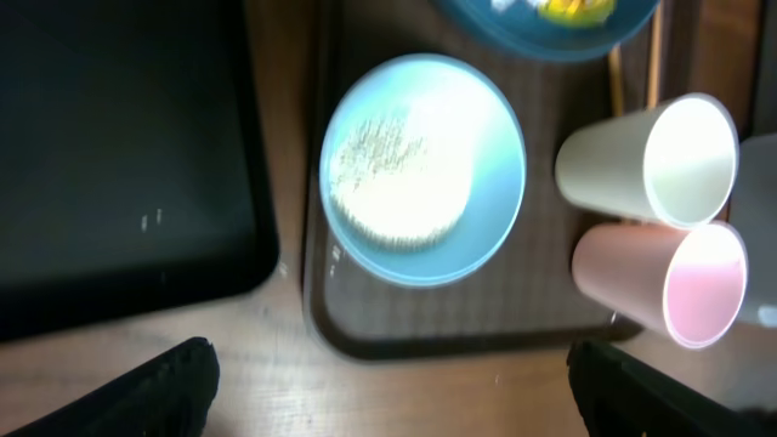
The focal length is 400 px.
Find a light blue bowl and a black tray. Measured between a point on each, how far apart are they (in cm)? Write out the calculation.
Light blue bowl: at (430, 80), depth: about 22.2 cm
Black tray: at (139, 222), depth: about 21.0 cm
Difference across the image: about 17.7 cm
Depth difference = 22.2 - 21.0 = 1.2 cm
Total distance = sqrt(difference across the image^2 + depth difference^2) = sqrt(17.7^2 + 1.2^2) = 17.7 cm
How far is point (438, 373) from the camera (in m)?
0.28
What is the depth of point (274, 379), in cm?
24.5
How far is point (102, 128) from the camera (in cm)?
20.1
